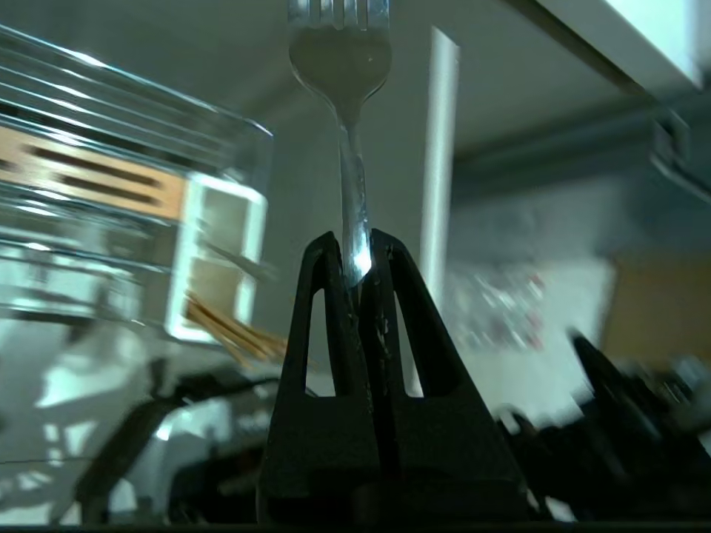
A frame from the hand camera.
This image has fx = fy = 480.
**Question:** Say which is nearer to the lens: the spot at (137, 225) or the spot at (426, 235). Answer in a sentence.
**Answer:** I'd say the spot at (426, 235).

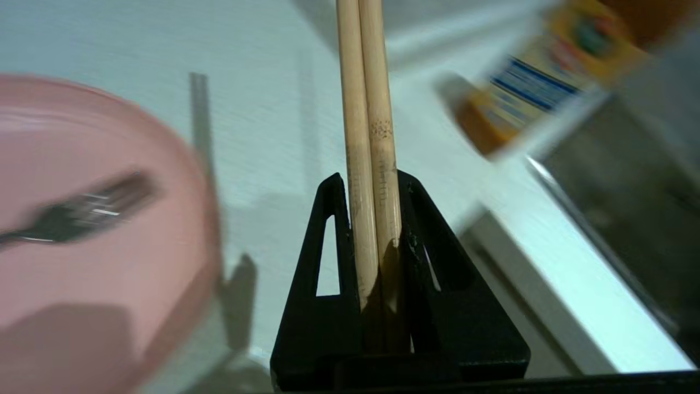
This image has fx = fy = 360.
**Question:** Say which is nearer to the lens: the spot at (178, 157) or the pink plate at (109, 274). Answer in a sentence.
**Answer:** I'd say the pink plate at (109, 274).

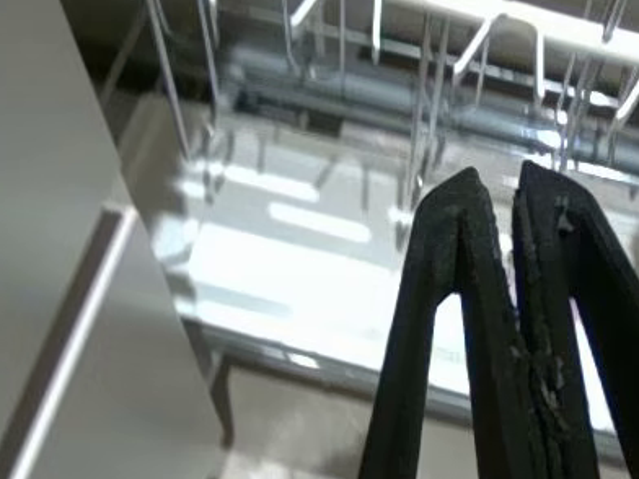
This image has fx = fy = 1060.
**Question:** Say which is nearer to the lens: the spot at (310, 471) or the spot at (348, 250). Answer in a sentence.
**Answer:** I'd say the spot at (348, 250).

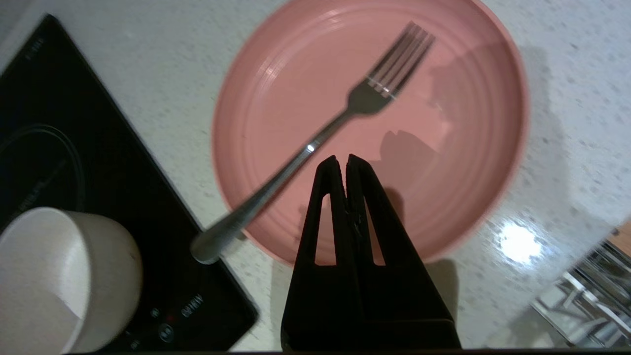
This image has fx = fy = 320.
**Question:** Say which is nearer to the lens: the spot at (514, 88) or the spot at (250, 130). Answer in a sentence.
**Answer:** I'd say the spot at (514, 88).

